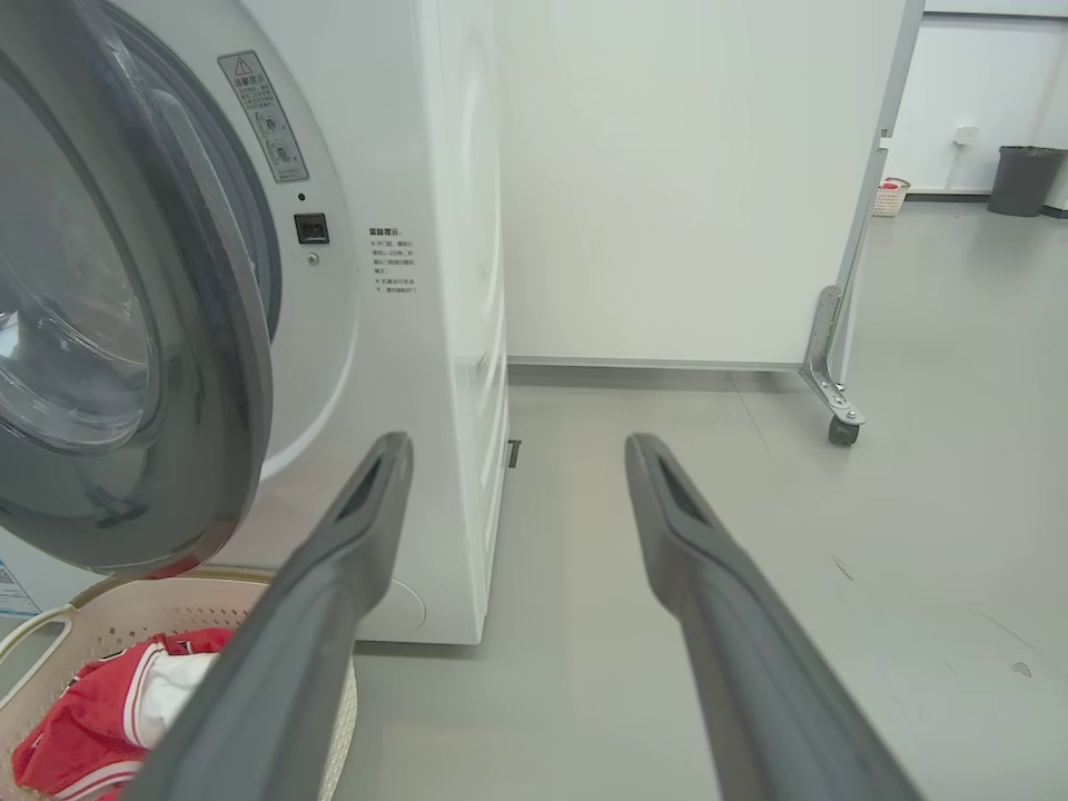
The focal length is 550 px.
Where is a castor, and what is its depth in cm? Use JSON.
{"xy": [843, 435], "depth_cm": 92.3}
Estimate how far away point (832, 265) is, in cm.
92.4
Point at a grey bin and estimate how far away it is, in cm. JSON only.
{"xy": [1026, 179], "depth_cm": 247.0}
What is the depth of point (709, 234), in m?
0.924
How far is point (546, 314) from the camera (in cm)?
103.9
